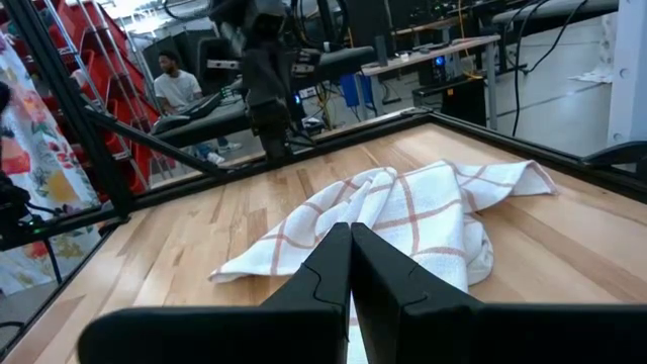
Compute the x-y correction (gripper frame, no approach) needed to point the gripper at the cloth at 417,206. Right: 0.091 metres, down: 0.094 metres
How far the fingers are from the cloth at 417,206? Approximately 0.265 metres
